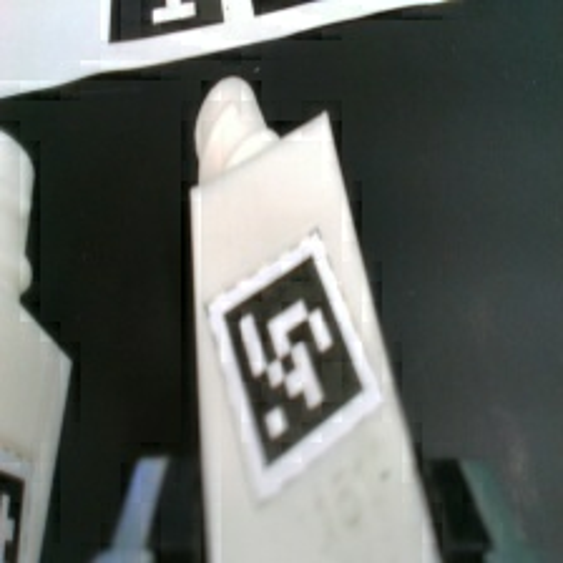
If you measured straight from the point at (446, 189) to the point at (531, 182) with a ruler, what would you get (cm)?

3.0 cm

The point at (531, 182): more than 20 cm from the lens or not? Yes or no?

No

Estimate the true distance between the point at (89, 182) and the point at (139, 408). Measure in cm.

5.6 cm

